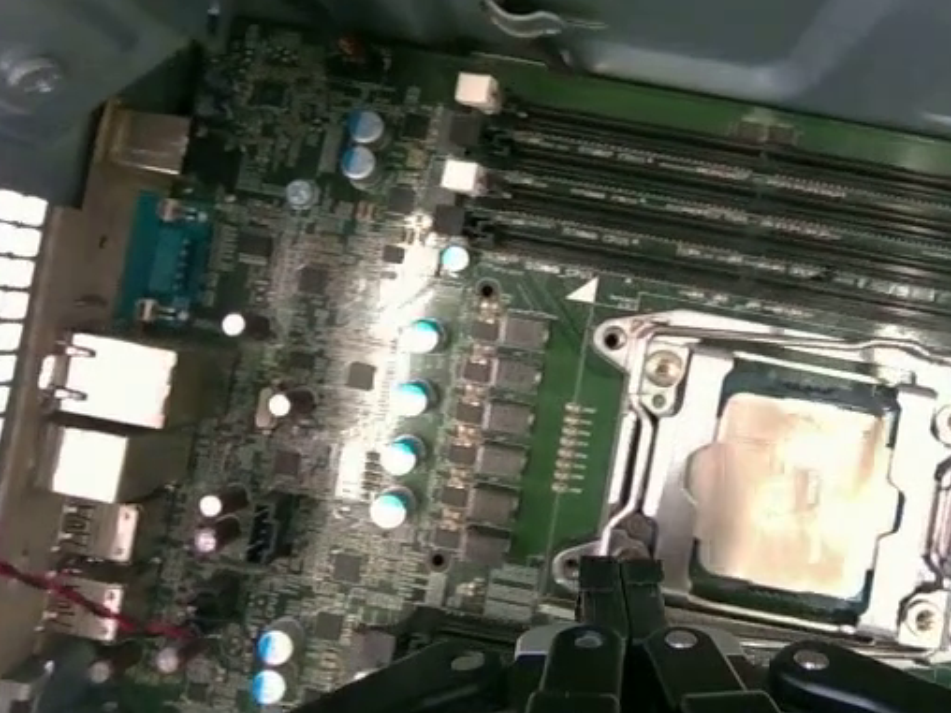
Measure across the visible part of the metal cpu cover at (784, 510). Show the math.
True size ≈ 6.8 cm
Edge pixels: (767, 621), (812, 335)
Apparent size = √((812 − 767)² + (621 − 335)²) = 290 px
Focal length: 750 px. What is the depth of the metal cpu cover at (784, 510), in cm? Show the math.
Depth = focal length × true size ÷ apparent size = 750 × 6.8 ÷ 290 = 17.6 cm
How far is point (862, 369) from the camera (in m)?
0.176
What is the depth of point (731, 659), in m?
0.108
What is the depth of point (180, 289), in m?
0.178
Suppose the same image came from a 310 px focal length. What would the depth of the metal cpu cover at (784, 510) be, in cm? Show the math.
Depth = focal length × true size ÷ apparent size = 310 × 6.8 ÷ 290 = 7.3 cm
